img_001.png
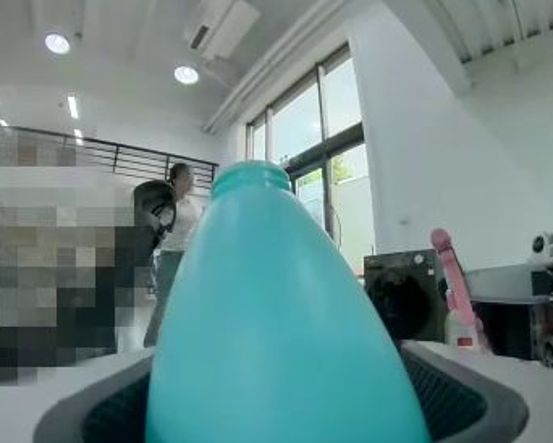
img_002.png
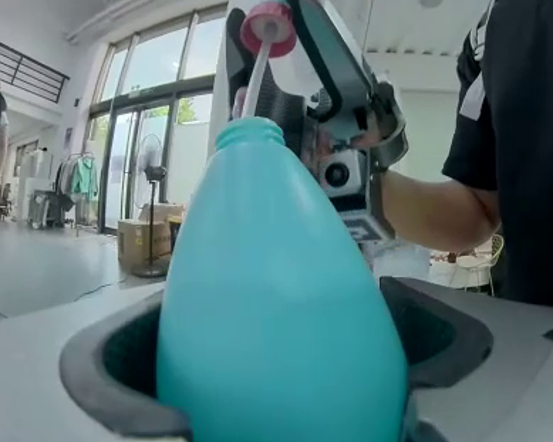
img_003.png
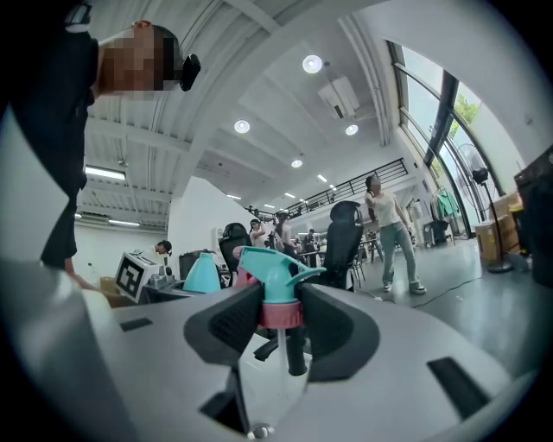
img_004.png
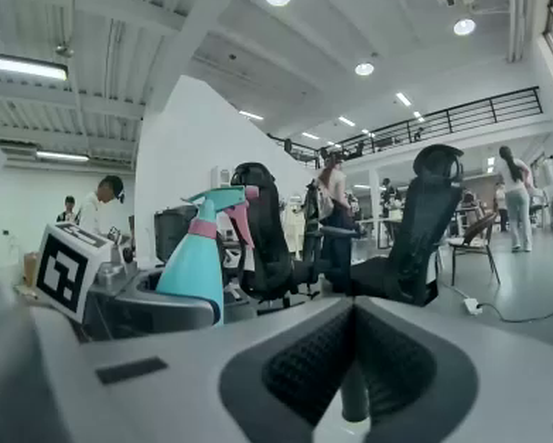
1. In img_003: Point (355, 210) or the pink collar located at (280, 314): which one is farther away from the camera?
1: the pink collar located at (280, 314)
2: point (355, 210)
2
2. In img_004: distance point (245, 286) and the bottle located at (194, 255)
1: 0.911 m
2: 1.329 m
2
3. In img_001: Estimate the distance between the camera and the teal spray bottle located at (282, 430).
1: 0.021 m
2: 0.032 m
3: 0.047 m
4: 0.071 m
3
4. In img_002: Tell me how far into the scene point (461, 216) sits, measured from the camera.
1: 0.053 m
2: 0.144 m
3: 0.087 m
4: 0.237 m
4
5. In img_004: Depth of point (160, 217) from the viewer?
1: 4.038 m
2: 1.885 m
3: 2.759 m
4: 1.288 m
3
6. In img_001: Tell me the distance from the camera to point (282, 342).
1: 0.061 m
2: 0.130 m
1
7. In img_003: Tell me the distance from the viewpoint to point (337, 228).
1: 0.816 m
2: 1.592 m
1
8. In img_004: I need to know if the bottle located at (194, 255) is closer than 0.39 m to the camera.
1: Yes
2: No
1
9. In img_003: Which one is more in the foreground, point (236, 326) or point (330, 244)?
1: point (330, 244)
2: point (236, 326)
2
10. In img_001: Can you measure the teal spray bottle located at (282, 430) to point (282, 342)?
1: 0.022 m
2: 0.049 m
1
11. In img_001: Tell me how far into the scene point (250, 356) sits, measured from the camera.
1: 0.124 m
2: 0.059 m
2
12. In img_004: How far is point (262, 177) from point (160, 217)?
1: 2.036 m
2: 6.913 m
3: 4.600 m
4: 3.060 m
1
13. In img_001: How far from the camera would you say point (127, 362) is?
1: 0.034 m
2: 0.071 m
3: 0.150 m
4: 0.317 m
2
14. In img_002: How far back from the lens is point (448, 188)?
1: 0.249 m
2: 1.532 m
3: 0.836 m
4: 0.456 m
1
